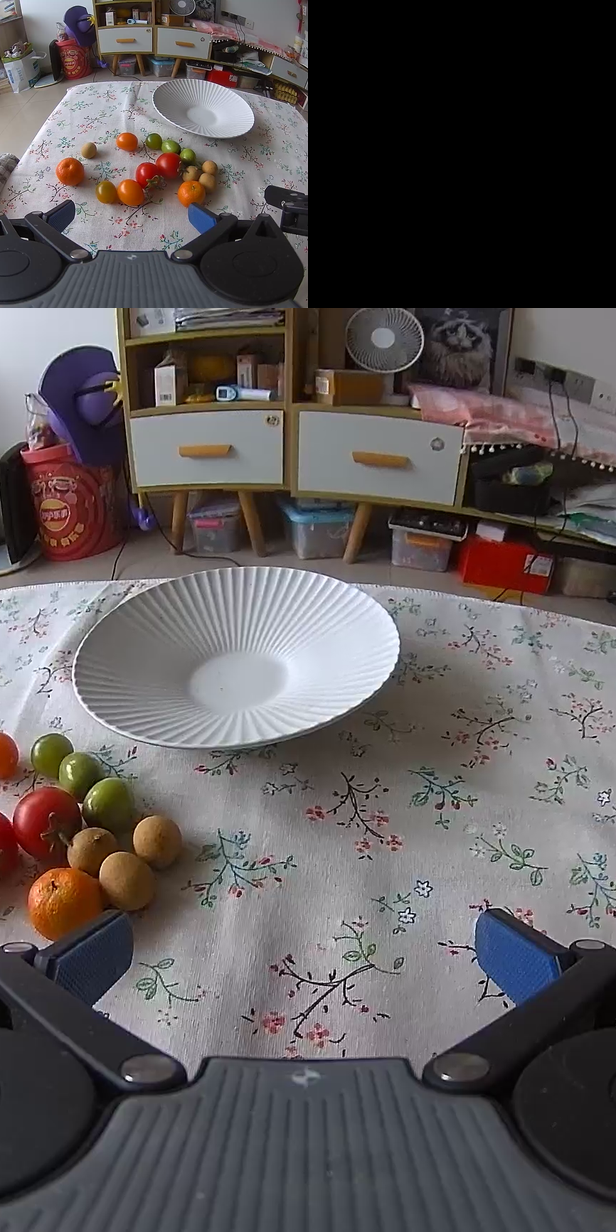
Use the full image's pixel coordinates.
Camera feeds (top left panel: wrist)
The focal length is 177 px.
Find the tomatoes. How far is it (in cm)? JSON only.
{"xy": [168, 164], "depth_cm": 23.7}
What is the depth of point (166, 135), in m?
0.31
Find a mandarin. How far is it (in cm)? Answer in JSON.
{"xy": [191, 194], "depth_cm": 21.0}
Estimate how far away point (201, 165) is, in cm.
26.9
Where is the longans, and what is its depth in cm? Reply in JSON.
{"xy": [207, 183], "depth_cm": 22.5}
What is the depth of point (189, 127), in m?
0.29
